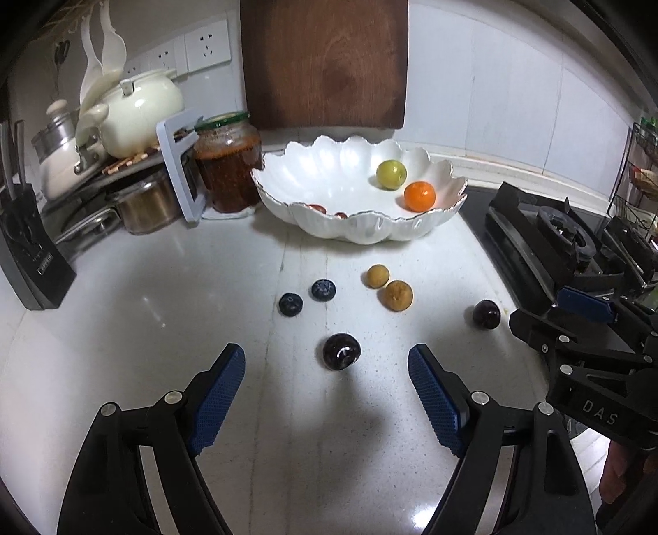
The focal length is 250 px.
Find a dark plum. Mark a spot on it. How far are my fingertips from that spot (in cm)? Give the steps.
Where the fingertips would meet: at (325, 345), depth ≈ 13.1 cm
Dark plum: at (341, 350), depth ≈ 17.8 cm
Forward = object depth - fingertip depth = 17.8 - 13.1 = 4.7 cm
Right of the fingertips ≈ 1.2 cm
Down from the fingertips ≈ 1.6 cm
Straight-line distance = √(forward² + right² + down²) = √(4.7² + 1.2² + 1.6²) = 5.1 cm
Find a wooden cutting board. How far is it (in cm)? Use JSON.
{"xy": [320, 62], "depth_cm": 29.1}
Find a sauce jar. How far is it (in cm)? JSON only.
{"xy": [227, 149], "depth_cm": 28.4}
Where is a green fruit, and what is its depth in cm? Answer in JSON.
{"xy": [391, 173], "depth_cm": 34.9}
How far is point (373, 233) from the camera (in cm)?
23.6
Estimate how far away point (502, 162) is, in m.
0.419
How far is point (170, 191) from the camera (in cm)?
33.0
